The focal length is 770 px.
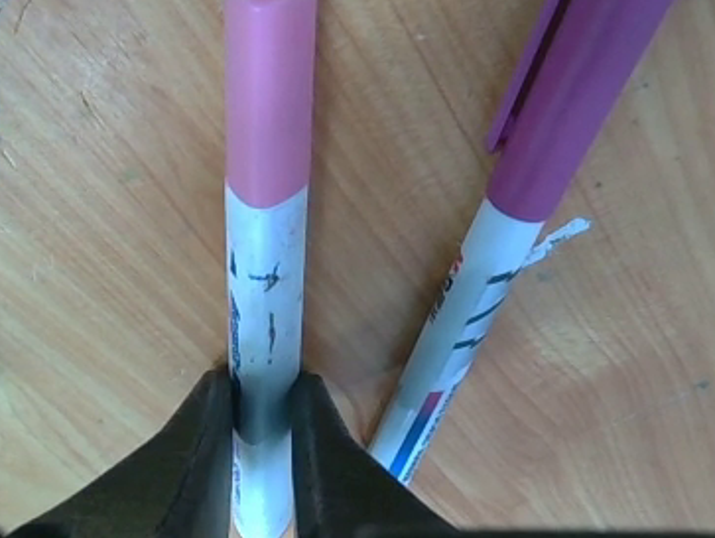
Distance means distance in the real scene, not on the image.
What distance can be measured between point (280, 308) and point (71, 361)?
4.7 centimetres

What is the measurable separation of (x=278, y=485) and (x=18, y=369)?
2.20 inches

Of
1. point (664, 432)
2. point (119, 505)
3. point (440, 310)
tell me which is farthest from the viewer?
point (664, 432)

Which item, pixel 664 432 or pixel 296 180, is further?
pixel 664 432

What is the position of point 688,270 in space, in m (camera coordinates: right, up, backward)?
(0.058, 0.000, -0.139)

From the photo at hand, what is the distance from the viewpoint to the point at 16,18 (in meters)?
0.10

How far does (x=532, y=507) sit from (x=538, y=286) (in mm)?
66

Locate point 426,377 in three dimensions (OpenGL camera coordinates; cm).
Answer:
(1.2, -2.0, -13.8)

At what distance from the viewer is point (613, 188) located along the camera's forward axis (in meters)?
0.13

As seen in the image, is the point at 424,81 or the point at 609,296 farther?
the point at 609,296

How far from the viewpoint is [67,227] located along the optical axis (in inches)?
4.91

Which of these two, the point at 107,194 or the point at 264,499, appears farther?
the point at 264,499

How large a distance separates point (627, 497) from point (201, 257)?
0.375ft

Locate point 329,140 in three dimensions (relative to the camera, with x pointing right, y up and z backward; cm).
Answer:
(-0.4, 2.0, -11.9)

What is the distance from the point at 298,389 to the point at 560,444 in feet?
0.21

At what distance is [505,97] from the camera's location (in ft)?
0.37

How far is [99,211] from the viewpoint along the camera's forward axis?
0.404 feet

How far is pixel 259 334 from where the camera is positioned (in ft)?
0.42

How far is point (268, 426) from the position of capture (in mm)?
141

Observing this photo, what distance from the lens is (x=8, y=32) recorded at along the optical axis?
0.344ft

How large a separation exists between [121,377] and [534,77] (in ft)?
0.30

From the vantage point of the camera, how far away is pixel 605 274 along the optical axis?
0.453ft

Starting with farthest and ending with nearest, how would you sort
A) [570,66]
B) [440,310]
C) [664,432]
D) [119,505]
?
[664,432], [440,310], [570,66], [119,505]
